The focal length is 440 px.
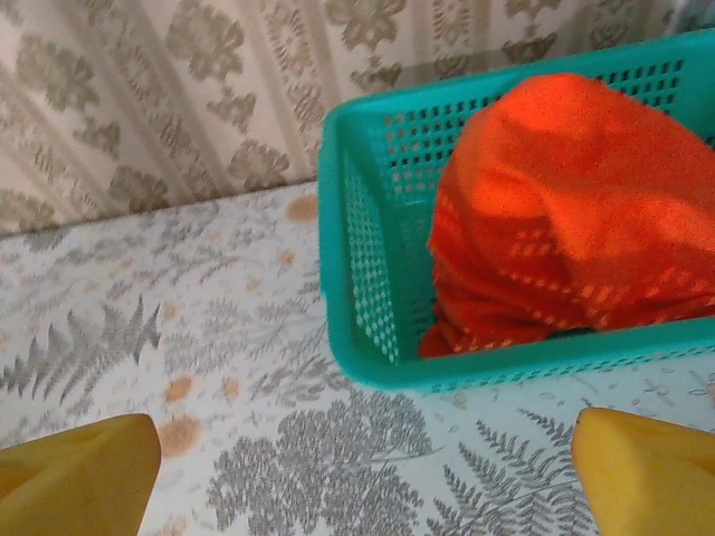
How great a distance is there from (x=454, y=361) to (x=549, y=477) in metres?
0.122

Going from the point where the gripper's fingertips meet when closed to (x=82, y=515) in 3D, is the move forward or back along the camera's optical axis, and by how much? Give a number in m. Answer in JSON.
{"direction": "back", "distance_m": 0.023}

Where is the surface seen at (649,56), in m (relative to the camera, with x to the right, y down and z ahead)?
(0.233, -0.171, 0.348)

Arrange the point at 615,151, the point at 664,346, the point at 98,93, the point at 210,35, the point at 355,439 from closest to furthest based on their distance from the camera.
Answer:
the point at 664,346
the point at 615,151
the point at 355,439
the point at 210,35
the point at 98,93

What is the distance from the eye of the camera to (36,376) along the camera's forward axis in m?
0.381

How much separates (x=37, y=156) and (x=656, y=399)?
0.590 m

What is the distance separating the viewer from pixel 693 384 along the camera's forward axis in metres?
0.285

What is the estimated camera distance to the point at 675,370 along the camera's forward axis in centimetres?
29.2

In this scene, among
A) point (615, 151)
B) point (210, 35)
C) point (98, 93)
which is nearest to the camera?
point (615, 151)

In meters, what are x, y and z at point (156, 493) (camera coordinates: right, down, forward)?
(-0.142, 0.157, 0.301)

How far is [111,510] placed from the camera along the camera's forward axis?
0.256 feet

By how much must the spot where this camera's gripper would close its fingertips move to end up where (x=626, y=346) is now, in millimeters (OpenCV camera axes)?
(122, 1, 108)

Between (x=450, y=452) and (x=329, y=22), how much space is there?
35.2 cm

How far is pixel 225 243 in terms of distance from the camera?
1.459 feet

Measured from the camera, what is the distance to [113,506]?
7.9 centimetres

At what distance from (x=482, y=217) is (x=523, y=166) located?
1.80 inches

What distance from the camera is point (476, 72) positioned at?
1.347 feet

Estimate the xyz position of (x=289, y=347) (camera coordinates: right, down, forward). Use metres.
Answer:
(-0.058, 0.065, 0.356)

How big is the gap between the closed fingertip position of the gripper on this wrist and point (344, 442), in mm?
225

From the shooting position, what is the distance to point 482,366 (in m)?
0.208

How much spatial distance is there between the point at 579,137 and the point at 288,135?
11.10 inches

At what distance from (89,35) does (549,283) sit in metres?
0.417

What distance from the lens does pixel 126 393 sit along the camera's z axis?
1.164ft

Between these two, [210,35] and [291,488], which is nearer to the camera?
[291,488]

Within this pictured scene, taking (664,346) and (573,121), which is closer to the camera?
(664,346)

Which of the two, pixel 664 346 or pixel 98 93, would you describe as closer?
pixel 664 346

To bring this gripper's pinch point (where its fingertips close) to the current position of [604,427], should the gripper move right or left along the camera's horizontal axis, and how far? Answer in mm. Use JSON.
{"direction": "right", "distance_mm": 46}
